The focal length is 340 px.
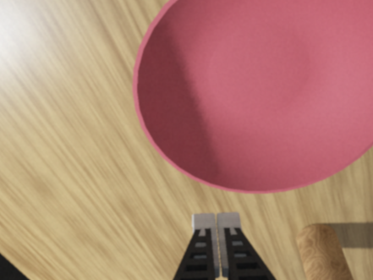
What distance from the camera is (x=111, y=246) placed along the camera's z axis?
393 millimetres

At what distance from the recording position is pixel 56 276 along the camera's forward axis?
17.13 inches

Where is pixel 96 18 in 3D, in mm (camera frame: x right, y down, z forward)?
(-64, -87, 233)

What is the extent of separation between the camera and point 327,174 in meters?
0.255

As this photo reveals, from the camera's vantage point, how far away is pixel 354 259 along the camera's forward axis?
1.265 ft

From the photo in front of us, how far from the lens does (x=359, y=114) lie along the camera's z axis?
0.787ft

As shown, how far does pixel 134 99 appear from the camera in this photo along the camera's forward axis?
223 mm

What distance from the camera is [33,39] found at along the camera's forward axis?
0.245 meters

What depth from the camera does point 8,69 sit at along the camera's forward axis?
261mm

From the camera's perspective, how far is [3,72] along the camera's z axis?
0.263 metres

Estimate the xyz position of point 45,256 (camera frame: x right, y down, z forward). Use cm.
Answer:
(-16.7, 13.7, 41.1)
